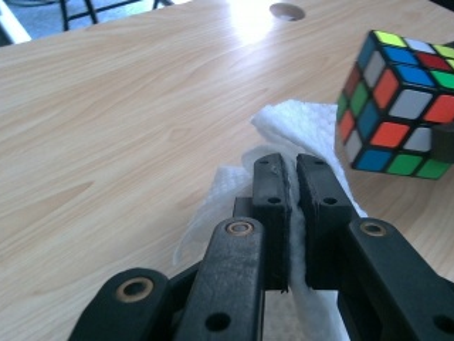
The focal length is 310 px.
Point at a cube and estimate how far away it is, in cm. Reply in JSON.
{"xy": [414, 88], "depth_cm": 13.4}
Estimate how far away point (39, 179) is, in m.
0.21
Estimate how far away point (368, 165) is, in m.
0.17
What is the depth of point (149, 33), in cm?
33.6
